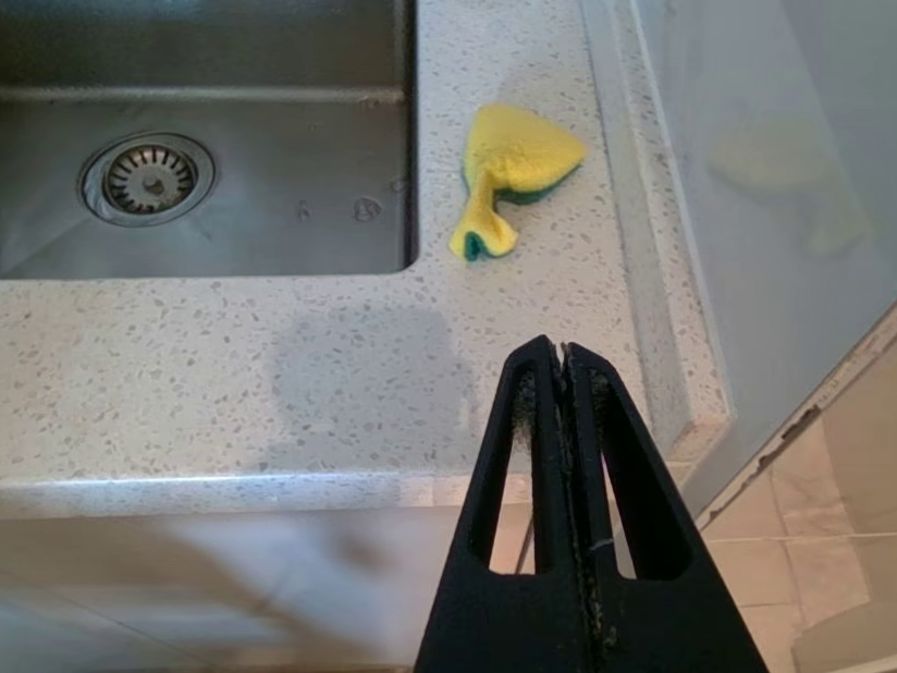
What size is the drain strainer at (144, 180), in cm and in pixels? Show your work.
Actual size ~ 11.7 cm
Endpoints: (81, 180), (212, 180)
Size in pixels = 212 - 81 = 131 px
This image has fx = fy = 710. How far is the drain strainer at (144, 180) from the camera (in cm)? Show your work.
Depth = focal length * actual size / size in pixels = 710 * 11.7 / 131 = 63.4 cm
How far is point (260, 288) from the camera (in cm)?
32.8
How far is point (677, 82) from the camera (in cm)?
31.6
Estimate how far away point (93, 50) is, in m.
0.632
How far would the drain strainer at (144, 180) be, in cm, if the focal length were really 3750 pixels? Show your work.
Depth = focal length * actual size / size in pixels = 3750 * 11.7 / 131 = 334.9 cm
